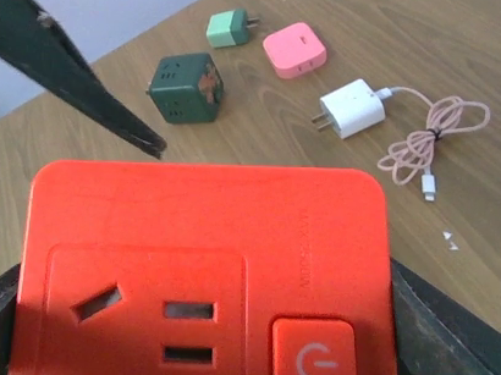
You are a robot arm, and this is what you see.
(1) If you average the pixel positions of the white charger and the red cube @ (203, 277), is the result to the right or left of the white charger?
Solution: left
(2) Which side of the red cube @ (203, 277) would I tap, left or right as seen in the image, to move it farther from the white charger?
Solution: right
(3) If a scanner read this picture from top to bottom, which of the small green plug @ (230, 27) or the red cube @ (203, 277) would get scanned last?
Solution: the red cube
